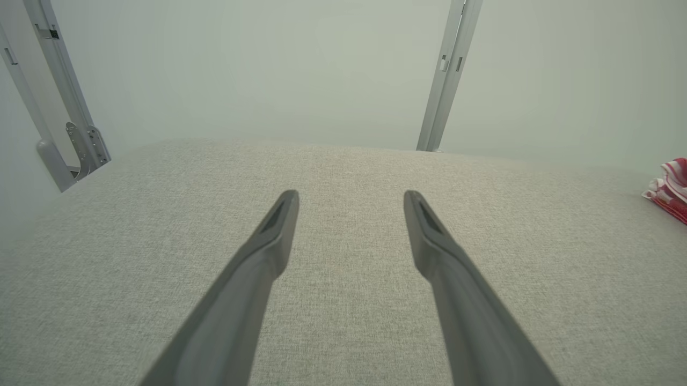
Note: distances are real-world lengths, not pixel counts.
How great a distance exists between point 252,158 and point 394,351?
11.80 inches

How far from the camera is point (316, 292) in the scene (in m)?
0.205

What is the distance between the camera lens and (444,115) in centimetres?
70.3

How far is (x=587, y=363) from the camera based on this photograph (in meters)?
0.174

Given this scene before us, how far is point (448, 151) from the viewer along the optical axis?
0.765 m

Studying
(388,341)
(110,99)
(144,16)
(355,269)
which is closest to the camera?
(388,341)

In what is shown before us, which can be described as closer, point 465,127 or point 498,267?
point 498,267

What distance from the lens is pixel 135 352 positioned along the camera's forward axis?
0.160 meters

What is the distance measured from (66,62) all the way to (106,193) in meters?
0.585

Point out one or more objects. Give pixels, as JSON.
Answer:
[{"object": "garment", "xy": [670, 187]}]

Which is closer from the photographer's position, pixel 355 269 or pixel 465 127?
pixel 355 269

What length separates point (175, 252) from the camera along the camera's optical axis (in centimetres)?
22.4

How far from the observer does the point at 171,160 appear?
1.162ft

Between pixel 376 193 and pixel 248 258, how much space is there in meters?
0.251

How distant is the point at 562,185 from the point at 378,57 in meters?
0.461

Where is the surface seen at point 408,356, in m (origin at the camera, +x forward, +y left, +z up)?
(0.174, -0.044, -0.116)

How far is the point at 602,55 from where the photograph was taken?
600mm

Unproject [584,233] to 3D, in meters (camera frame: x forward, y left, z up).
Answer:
(0.289, -0.276, -0.056)
